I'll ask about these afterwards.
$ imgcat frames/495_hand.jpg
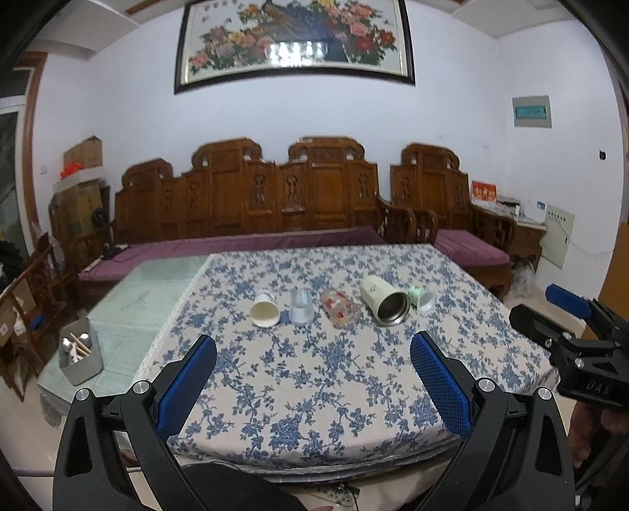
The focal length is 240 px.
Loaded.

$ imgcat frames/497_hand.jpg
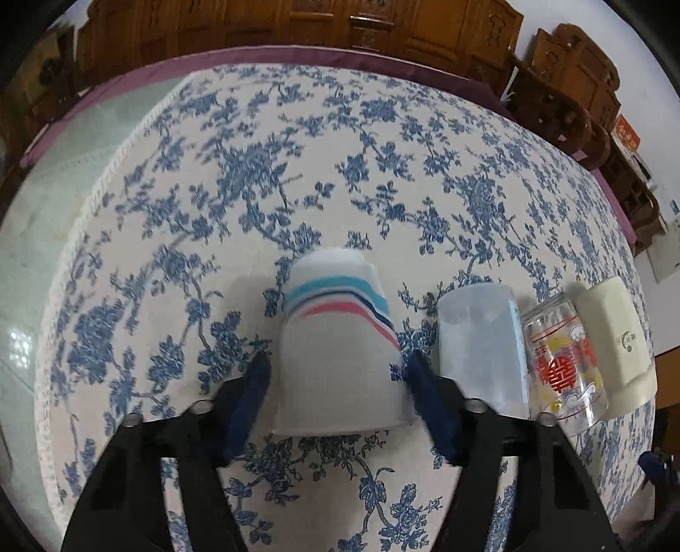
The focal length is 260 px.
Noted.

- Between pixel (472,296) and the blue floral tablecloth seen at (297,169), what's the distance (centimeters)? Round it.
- 18 centimeters
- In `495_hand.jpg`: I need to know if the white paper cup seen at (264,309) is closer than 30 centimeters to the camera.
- Nope
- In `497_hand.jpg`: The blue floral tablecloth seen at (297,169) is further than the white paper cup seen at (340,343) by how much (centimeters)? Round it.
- 11 centimeters
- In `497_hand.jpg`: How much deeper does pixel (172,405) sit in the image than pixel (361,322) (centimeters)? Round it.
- 2 centimeters
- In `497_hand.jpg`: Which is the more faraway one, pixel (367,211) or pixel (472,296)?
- Pixel (367,211)
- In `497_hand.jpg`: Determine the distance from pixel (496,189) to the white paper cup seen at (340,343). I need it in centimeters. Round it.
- 27 centimeters
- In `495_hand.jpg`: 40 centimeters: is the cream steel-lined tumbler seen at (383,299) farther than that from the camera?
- Yep
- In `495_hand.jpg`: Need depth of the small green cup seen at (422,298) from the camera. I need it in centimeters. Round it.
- 57 centimeters
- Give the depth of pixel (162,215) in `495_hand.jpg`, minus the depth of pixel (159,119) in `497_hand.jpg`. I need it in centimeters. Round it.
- 131 centimeters
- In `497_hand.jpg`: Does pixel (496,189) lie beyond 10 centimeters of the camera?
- Yep
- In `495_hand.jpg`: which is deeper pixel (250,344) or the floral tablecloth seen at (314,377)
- Pixel (250,344)
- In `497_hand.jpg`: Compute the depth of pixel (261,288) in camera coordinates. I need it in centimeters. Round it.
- 17 centimeters
